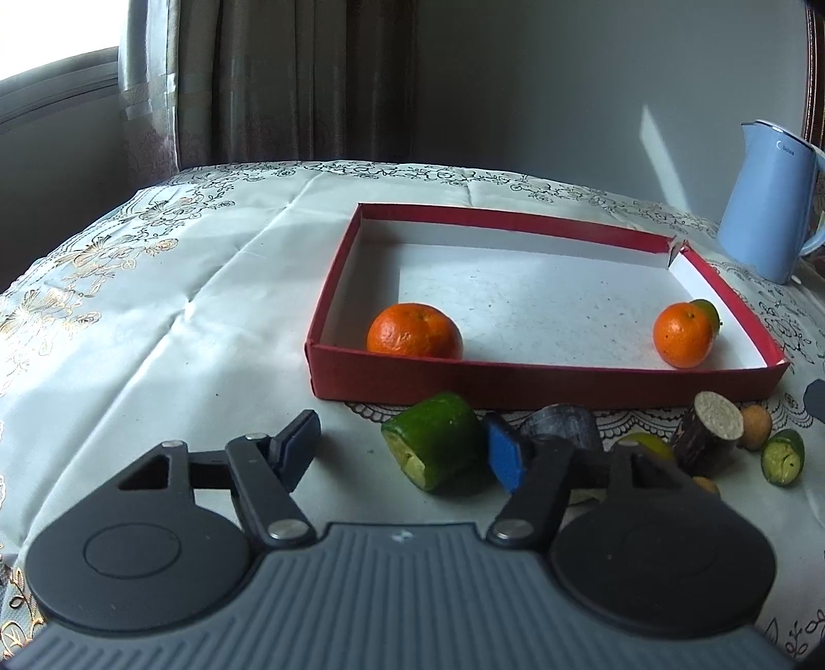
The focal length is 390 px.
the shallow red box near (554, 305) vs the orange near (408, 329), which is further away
The shallow red box
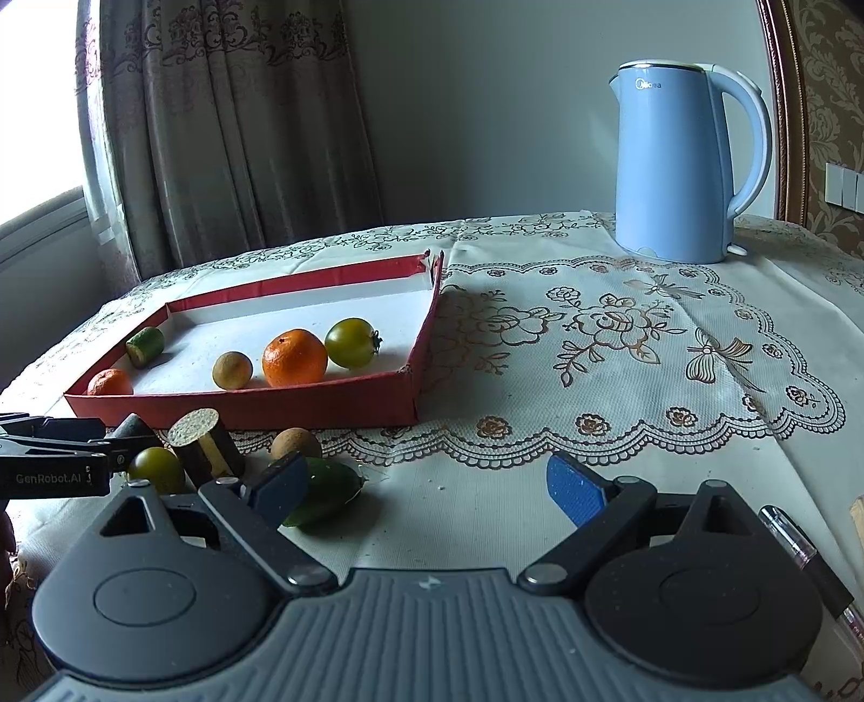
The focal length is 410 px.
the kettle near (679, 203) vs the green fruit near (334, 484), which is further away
The kettle
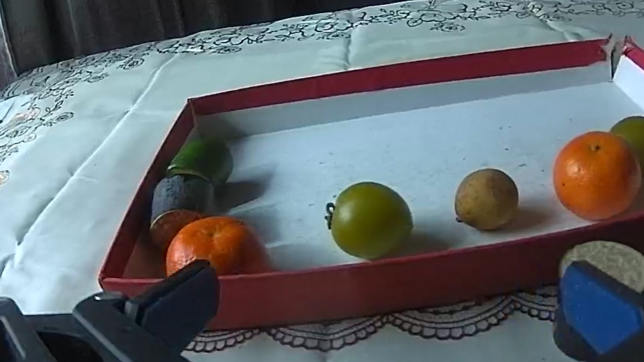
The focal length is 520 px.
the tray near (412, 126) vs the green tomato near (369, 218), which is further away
The tray
